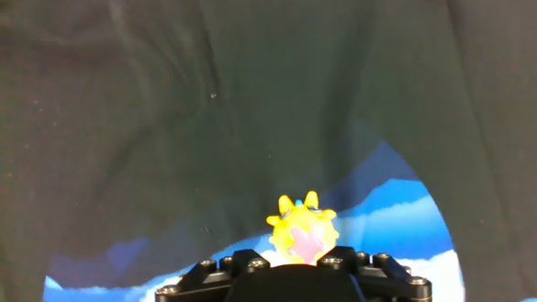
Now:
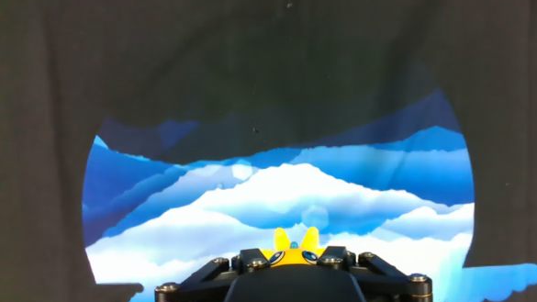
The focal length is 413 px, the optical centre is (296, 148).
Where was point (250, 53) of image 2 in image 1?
[182, 154]
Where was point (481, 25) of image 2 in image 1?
[410, 67]
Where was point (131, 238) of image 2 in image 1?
out of view
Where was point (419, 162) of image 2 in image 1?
[385, 221]
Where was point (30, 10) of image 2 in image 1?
out of view
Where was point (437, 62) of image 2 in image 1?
[375, 116]
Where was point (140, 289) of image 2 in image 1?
out of view
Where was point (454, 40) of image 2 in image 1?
[387, 89]
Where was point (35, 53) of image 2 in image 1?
out of view
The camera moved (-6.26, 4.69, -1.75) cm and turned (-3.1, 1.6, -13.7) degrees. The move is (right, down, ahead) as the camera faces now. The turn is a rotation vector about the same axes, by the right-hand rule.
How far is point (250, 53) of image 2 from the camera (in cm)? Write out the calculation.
Same point in image 1: (182, 154)
Lens distortion: small
Corrected for the turn = (182, 154) rotated by (3.1, -1.6, 13.7) degrees = (174, 103)
Disparity in x = 174 - 250 = -76 px
Pixels from centre = 174 - 296 = -122 px
Depth = (focal length * move right - pixels from centre * move ahead) / disparity = (413 * (-6.26) - (-122) * (-1.75)) / (-76) = (-2585.38 - 213.5) / (-76) = -2798.88 / (-76) = 36.8 cm
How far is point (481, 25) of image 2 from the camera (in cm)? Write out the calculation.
Same point in image 1: (410, 67)
Lens distortion: small
Corrected for the turn = (410, 67) rotated by (3.1, -1.6, 13.7) degrees = (417, 73)
Disparity in x = 417 - 481 = -64 px
Pixels from centre = 417 - 296 = 121 px
Depth = (focal length * move right - pixels from centre * move ahead) / disparity = (413 * (-6.26) - 121 * (-1.75)) / (-64) = (-2585.38 - (-211.75)) / (-64) = -2373.63 / (-64) = 37.1 cm
